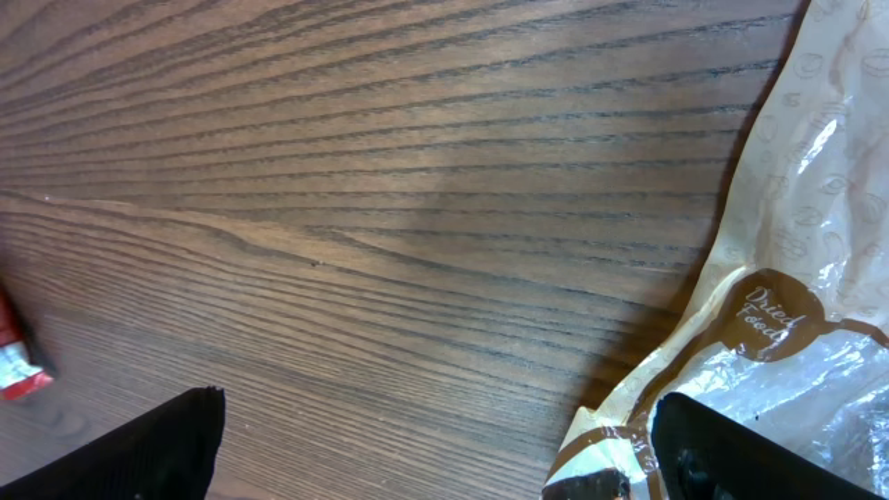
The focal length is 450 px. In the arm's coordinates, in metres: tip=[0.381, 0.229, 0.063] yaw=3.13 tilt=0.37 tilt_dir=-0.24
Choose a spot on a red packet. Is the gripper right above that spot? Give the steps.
Red packet: pixel (25, 377)
Spot straight below the gripper: (512, 286)
Gap right in the picture: about -0.326 m
Gap up in the picture: about -0.119 m
Picture right, in the arm's axes = (cos(yaw), sin(yaw)) = (cos(3.13), sin(3.13)) = (-1.000, 0.012)
Picture up, in the arm's axes = (-sin(yaw), cos(yaw)) = (-0.012, -1.000)
Move = gap right * picture right + gap up * picture up = -0.326 * (-1.000, 0.012) + (-0.119) * (-0.012, -1.000) = (0.327, 0.115) m
New position = tip + move = (0.381, 0.229) + (0.327, 0.115) = (0.708, 0.344) m
Distance to move = sqrt(0.327^2 + 0.115^2) = 0.347 m
Lined up (within 0.02 m)? 0.347 >= 0.02, so no
